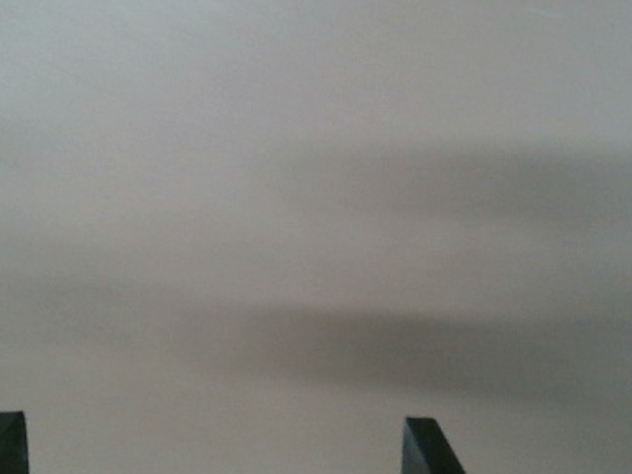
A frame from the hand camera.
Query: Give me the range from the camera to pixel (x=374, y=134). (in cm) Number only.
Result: 27.8
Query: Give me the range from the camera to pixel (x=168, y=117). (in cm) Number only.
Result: 28.0
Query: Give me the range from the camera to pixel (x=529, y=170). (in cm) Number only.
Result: 27.9
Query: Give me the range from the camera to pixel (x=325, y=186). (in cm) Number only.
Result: 28.5
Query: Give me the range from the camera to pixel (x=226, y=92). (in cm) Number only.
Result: 27.6
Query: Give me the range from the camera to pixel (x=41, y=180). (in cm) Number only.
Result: 29.0
